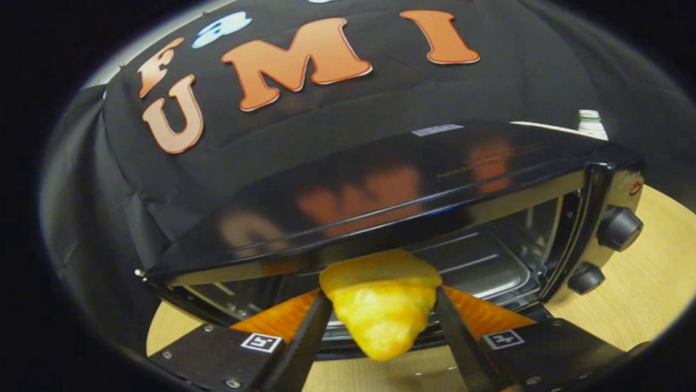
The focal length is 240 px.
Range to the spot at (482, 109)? 0.514 m
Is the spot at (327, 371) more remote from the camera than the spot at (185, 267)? Yep
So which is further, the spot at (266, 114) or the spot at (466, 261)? The spot at (266, 114)
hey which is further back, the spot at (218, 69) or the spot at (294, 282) The spot at (218, 69)
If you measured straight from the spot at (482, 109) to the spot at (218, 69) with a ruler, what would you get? 0.752 m
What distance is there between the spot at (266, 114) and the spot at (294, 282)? 0.500 m
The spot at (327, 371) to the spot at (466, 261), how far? 0.210 m
